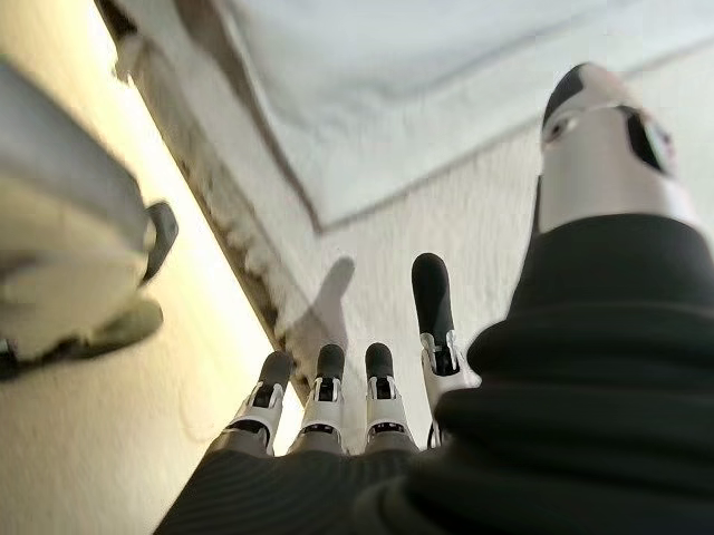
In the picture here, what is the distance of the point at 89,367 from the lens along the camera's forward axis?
13.95 inches

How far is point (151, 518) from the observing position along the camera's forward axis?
32.5cm

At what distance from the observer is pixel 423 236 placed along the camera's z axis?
25.4cm

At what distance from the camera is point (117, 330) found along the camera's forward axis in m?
0.354

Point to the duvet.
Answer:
(446, 89)

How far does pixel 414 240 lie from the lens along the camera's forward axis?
25.6 cm
